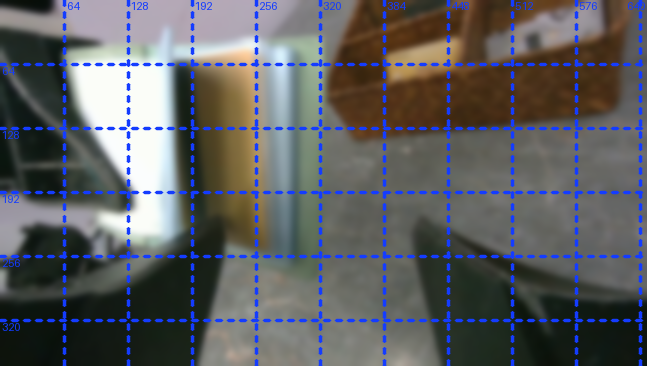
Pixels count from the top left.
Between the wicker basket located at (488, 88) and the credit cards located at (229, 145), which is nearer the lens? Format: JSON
{"value": "credit cards"}
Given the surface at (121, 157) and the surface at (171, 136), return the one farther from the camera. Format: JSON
{"value": "surface at (121, 157)"}
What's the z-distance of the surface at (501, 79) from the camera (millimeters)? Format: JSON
{"value_mm": 272}
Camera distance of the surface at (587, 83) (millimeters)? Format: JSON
{"value_mm": 254}
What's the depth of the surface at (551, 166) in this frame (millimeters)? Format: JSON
{"value_mm": 272}
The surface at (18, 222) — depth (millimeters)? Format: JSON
{"value_mm": 646}
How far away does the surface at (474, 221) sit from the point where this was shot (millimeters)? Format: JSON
{"value_mm": 281}
